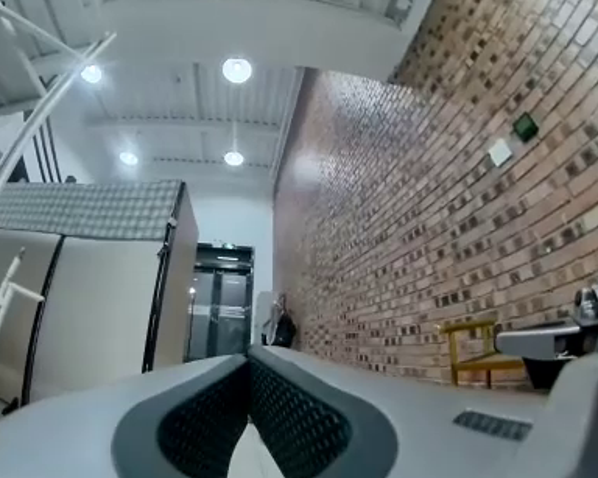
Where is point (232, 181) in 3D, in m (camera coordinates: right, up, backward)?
(-2.036, 1.832, -7.058)

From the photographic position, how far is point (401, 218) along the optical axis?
1.574 meters

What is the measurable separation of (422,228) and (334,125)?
1.919 meters

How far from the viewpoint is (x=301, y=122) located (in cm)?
433.0

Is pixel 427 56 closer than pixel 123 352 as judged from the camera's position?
No

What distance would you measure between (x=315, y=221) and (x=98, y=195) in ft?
8.432

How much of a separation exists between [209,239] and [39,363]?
5495 millimetres

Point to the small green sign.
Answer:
[525,130]

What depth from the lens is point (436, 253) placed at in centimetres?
125.0

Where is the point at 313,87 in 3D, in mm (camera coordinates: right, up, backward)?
(335, 2492, -3571)

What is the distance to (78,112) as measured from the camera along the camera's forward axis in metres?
3.850

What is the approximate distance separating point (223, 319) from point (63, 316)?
16.138 feet

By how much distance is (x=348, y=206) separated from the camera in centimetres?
235.3

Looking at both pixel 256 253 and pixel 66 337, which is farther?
pixel 256 253

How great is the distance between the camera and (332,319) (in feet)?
8.017

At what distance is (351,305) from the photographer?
2.109m

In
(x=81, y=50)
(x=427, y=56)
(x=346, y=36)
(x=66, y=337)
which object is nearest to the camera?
(x=81, y=50)

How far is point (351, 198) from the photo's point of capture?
2292 millimetres
